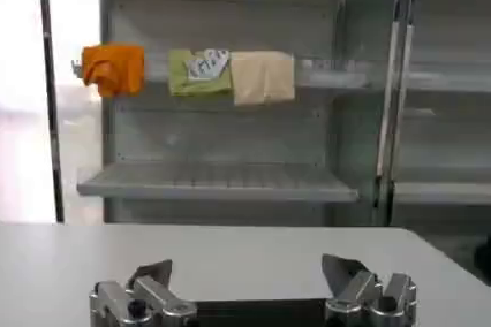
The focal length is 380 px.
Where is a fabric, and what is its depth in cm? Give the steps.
Location: (112, 61)
Edge pixels: (82, 70), (143, 70)
Span in the image = 143 - 82 = 61 px
Physical span ~ 18.3 cm
Depth = focal length * physical span / span in the image = 380 * 18.3 / 61 = 114.0 cm
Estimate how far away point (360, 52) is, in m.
1.283
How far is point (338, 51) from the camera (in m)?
1.521
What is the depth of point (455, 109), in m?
1.570
